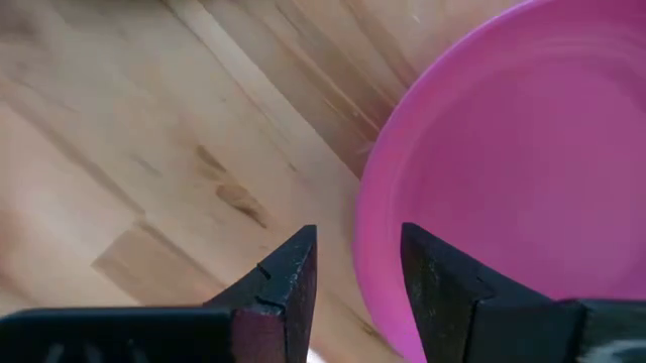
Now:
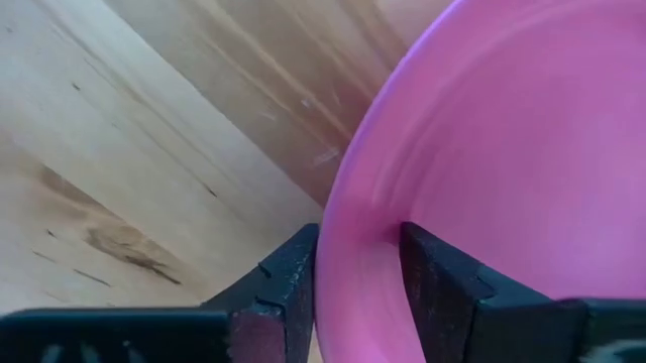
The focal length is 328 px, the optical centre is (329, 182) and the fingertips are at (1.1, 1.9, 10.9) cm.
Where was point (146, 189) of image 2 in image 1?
[254, 163]
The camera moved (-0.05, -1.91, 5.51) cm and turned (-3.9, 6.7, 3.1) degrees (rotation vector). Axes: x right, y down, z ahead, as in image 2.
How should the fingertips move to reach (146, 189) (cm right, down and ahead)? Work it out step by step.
Match in image 1: (254, 163)
Lens distortion: small
With the camera's turn undone = (254, 163) rotated by (3.9, -6.7, -3.1) degrees = (210, 145)
Shift in x = 210 - 146 = 64 px
Pixels from centre = 210 - 329 = -119 px
Depth = (focal length * move right - pixels from centre * move ahead) / shift = (328 * (-0.05) - (-119) * 5.51) / 64 = (-16.4 - (-655.69)) / 64 = 639.29 / 64 = 10.0 cm
Right of the camera = (x - centre x) * depth / focal length = (146 - 329) * 10.0 / 328 = -5.6 cm
Down from the camera = (y - centre y) * depth / focal length = (189 - 182) * 10.0 / 328 = 0.2 cm
From the fingertips = (right, down, depth) - fingertips = (-5.6, 0.2, 10.0) - (1.1, 1.9, 10.9) = (-6.7, -1.7, -0.9) cm
Would the fingertips close on that exact spot? no
